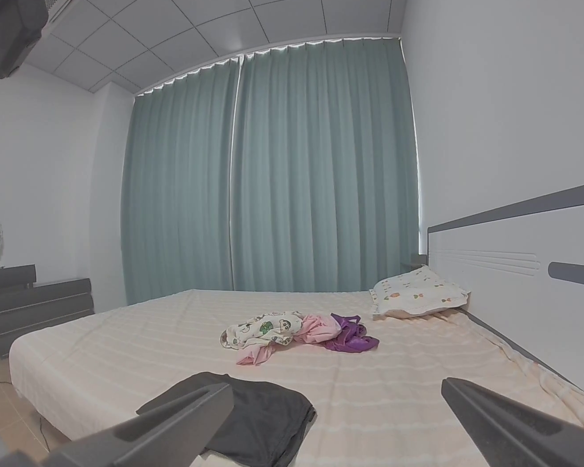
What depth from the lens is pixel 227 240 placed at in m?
2.204

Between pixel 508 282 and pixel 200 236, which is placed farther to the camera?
pixel 200 236

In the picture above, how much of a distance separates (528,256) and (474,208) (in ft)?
1.418

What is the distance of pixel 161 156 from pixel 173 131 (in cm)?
31.1

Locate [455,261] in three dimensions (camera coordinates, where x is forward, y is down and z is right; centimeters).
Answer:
(96.7, 11.7, 81.4)

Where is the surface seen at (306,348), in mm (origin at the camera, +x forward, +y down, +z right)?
(690, 373, 41)

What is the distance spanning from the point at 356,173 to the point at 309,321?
152.7 cm

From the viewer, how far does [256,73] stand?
225.3 centimetres

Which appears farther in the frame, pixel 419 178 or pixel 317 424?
pixel 419 178

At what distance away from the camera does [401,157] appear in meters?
1.842

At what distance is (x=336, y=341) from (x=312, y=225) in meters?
1.404

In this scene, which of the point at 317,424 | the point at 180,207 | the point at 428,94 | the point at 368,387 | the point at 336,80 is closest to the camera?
the point at 317,424

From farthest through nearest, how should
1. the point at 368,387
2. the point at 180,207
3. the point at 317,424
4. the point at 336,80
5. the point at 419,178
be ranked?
the point at 180,207
the point at 336,80
the point at 419,178
the point at 368,387
the point at 317,424

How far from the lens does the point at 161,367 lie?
57.4 centimetres

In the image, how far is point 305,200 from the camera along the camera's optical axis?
2.038 meters

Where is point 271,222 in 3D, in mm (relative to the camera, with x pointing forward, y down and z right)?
(2108, -102, -187)

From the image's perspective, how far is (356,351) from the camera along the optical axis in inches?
24.44

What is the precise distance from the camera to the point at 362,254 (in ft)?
6.213

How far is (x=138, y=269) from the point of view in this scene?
251.8 centimetres

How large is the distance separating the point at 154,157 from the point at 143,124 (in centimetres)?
59.2

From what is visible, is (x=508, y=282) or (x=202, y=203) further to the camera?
(x=202, y=203)

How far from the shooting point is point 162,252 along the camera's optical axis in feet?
7.931

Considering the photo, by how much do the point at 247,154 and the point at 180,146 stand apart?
0.860 meters
